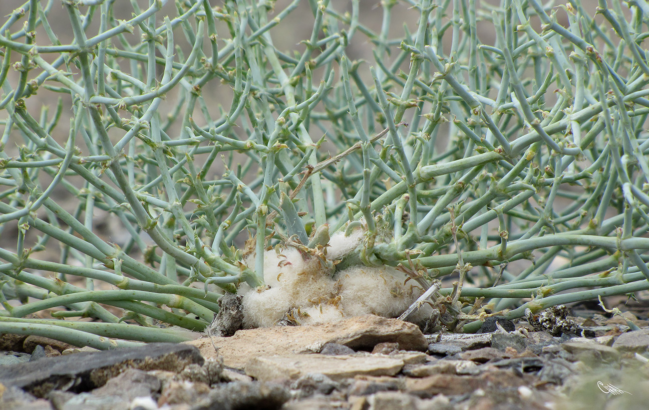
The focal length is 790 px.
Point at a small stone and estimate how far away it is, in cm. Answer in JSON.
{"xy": [320, 366], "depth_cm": 16.6}
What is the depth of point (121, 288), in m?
0.199
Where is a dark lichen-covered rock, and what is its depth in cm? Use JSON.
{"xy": [227, 316], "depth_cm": 20.2}
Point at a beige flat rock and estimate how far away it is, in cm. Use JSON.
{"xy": [312, 338], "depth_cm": 18.6}
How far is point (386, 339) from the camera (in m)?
0.184
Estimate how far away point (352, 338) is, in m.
0.183
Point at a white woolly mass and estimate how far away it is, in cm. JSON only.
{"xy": [322, 290], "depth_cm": 20.2}
